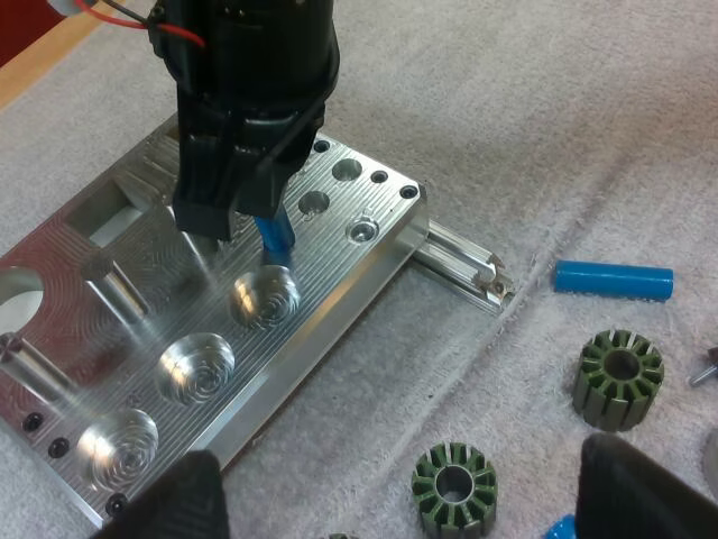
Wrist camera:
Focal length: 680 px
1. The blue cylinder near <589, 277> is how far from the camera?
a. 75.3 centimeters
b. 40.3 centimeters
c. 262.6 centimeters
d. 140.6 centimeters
b.
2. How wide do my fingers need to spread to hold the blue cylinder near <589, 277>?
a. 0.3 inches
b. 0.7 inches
b.
